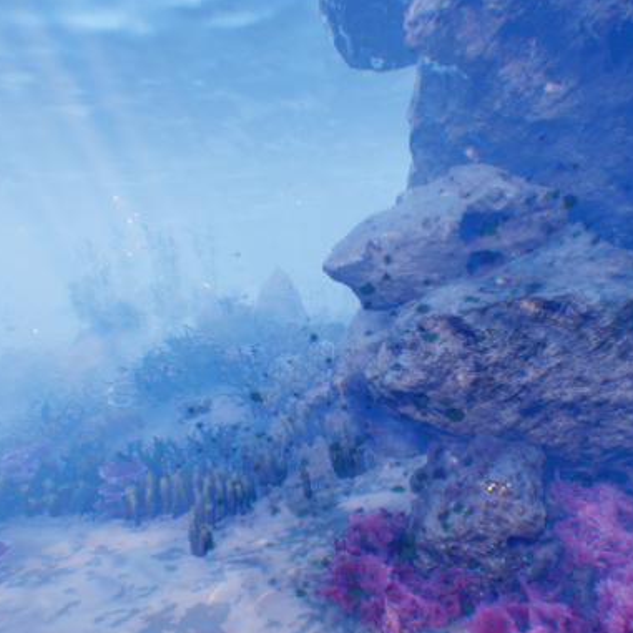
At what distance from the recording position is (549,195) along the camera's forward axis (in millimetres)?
9113

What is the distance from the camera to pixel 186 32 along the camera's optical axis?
64.1 feet

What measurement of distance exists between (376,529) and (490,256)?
5.04m

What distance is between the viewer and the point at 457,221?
9.07 meters

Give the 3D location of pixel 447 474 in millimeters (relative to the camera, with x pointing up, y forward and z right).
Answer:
(-2017, 6544, 1673)

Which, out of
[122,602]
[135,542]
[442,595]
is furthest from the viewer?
[135,542]

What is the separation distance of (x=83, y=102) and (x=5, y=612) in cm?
2385

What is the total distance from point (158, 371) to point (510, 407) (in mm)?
11040

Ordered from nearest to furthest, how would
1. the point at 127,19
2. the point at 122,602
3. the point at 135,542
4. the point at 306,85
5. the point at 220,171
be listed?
the point at 122,602
the point at 135,542
the point at 127,19
the point at 306,85
the point at 220,171

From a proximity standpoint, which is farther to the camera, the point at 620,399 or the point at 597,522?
the point at 620,399

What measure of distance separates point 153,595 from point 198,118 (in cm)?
2649

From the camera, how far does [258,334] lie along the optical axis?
18502 mm

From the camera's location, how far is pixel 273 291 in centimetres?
2674

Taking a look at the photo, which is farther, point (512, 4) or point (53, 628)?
point (512, 4)

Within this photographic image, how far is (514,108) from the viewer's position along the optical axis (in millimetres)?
9160

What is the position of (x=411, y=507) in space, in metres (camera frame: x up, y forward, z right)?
(-2.89, 7.74, 1.43)

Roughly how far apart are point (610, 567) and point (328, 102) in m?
26.2

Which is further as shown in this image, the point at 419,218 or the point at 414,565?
the point at 419,218

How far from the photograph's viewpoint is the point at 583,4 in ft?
24.4

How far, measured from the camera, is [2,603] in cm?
676

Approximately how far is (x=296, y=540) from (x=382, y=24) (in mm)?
9737

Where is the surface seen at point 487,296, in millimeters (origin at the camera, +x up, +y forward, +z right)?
(247, 7237, 2355)

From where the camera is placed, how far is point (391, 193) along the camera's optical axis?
195 ft
